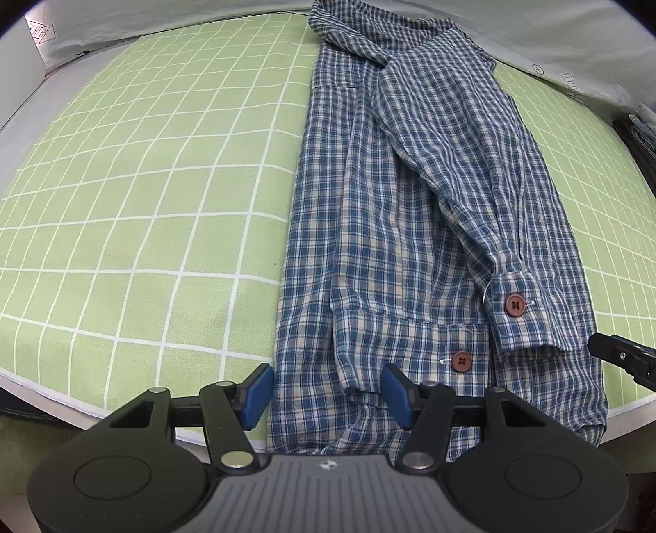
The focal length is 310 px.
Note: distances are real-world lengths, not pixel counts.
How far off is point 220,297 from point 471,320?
0.148 metres

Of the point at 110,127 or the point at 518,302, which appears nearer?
the point at 518,302

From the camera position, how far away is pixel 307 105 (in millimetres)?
246

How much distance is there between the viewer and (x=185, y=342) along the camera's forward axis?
15.9 centimetres

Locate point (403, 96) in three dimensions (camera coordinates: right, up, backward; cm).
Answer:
(6.4, 16.7, -21.2)

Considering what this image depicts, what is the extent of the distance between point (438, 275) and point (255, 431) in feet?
0.467

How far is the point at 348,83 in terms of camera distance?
0.263 m

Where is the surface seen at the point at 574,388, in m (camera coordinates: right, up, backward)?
(0.183, -0.069, -0.163)

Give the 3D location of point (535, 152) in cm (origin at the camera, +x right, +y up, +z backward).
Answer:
(21.9, 15.1, -24.1)

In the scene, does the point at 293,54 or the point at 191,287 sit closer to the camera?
the point at 191,287

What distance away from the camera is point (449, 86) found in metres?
0.223

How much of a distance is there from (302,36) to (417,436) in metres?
0.497

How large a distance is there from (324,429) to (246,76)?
351 millimetres

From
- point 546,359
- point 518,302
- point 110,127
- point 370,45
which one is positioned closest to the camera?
point 518,302

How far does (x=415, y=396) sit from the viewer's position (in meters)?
0.092

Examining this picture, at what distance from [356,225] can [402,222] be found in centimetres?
3.9

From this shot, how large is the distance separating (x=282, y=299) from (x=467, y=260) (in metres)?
0.112

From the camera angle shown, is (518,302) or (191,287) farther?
(191,287)

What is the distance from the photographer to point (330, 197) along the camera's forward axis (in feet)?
0.642

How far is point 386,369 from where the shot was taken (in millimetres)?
123

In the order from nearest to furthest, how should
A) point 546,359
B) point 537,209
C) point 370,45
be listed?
point 546,359 < point 537,209 < point 370,45

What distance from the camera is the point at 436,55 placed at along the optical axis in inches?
9.49

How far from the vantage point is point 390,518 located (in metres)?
0.041
